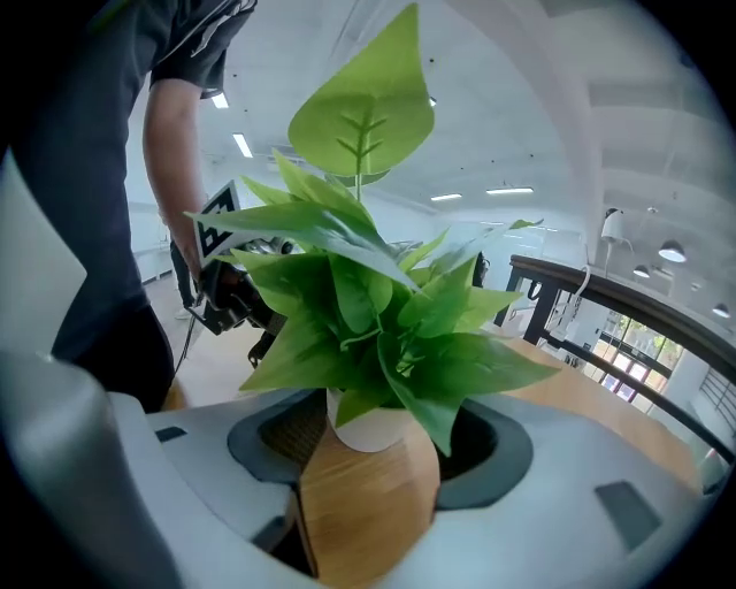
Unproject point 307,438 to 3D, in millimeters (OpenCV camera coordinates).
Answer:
(-38, 86, 84)

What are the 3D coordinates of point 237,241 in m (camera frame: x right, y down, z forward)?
(-0.122, -0.051, 0.134)

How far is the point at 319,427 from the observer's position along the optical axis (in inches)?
3.84

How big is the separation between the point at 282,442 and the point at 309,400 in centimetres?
2.9

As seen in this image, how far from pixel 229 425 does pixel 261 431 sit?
0.013m

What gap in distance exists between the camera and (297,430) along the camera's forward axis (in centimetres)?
7.6

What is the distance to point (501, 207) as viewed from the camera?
11.833ft

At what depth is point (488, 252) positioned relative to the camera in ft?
13.288

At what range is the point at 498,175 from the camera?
3129mm

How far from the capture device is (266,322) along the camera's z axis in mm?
144

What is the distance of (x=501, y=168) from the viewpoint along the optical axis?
9.555 feet

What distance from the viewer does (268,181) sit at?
12.627ft

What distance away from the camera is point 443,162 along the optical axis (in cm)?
354.2

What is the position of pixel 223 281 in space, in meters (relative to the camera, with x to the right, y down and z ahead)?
(-0.138, -0.014, 0.135)
